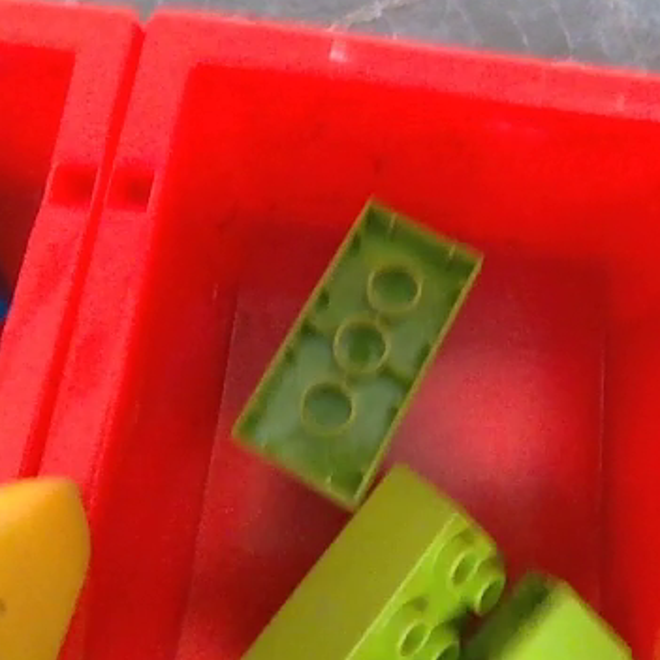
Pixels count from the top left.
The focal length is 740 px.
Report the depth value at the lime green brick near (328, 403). Around 14.6 cm.
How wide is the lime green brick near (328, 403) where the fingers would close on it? 2.7 cm wide.
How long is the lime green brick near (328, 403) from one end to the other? About 5.6 cm.
